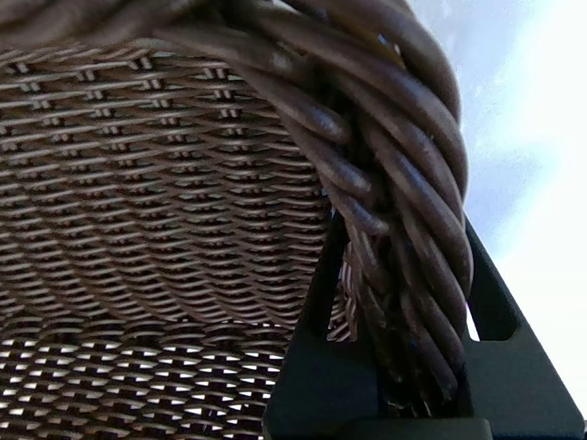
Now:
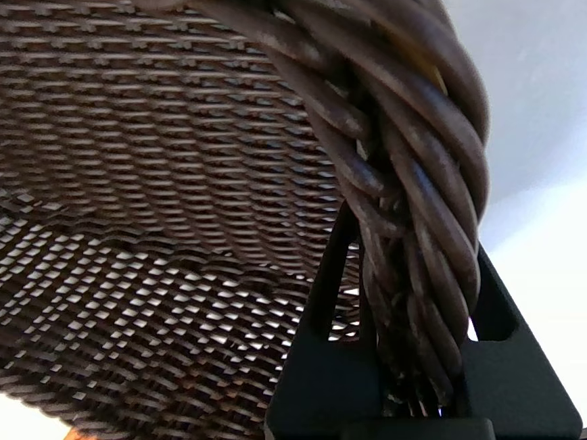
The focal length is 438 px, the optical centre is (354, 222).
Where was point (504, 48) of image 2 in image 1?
[457, 32]
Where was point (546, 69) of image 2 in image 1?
[502, 57]
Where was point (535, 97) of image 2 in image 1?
[490, 89]
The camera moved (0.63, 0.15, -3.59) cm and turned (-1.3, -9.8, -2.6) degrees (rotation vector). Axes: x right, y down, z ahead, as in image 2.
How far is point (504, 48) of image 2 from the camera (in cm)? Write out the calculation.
Match in image 1: (457, 32)
Lens distortion: small
Without the rotation = (457, 32) rotated by (1.3, 9.8, 2.6) degrees = (551, 15)
Shift in x = 551 - 504 = 47 px
Pixels from centre = 551 - 354 = 197 px
Depth = (focal length * move right - pixels from centre * move ahead) / shift = (438 * 0.63 - 197 * (-3.59)) / 47 = (275.94 - (-707.23)) / 47 = 983.17 / 47 = 20.9 cm
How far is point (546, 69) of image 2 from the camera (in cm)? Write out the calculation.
Match in image 1: (502, 57)
Lens distortion: small
Without the rotation = (502, 57) rotated by (1.3, 9.8, 2.6) degrees = (602, 41)
Shift in x = 602 - 546 = 56 px
Pixels from centre = 602 - 354 = 248 px
Depth = (focal length * move right - pixels from centre * move ahead) / shift = (438 * 0.63 - 248 * (-3.59)) / 56 = (275.94 - (-890.32)) / 56 = 1166.26 / 56 = 20.8 cm
